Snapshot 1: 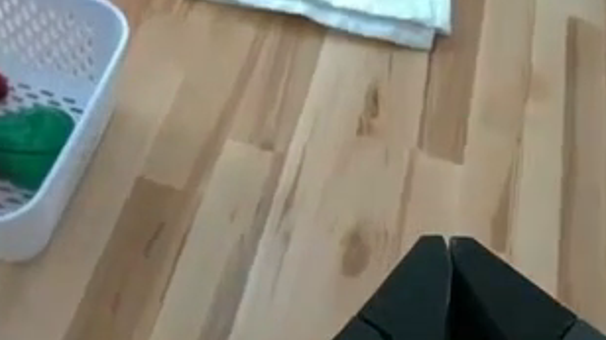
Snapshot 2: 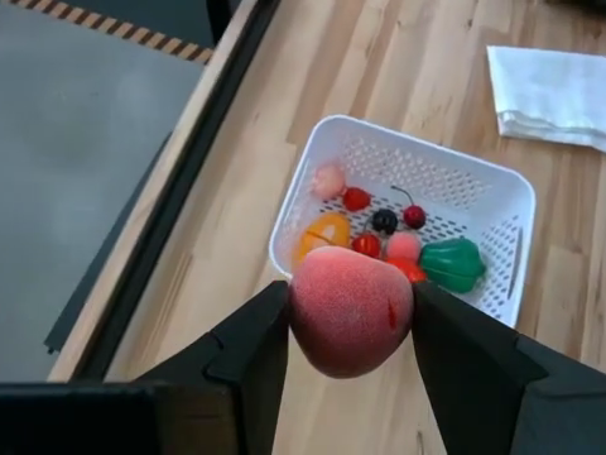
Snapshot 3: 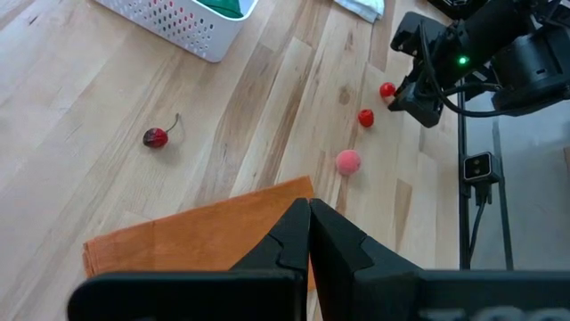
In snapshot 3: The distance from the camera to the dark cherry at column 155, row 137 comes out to 11.3 inches.
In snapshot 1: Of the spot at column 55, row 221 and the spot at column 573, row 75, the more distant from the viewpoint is the spot at column 573, row 75.
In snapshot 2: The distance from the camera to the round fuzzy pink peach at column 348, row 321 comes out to 3.7 inches.
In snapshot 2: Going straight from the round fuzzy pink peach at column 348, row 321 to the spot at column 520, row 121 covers 16.9 inches.
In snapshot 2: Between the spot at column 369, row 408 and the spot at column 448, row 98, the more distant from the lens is the spot at column 448, row 98.
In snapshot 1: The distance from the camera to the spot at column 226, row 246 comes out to 16.6 inches.
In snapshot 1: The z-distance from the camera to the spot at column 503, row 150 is 19.8 inches.
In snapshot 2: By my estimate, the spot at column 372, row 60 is 18.6 inches from the camera.
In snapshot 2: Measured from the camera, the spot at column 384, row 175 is 15.7 inches away.
